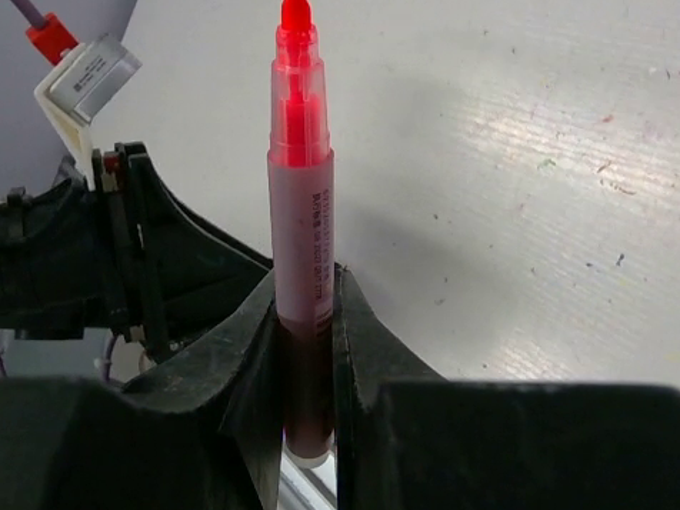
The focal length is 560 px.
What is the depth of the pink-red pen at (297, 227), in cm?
9.3
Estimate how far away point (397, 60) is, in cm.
41.7
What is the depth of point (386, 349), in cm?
9.1
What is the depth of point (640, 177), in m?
0.30
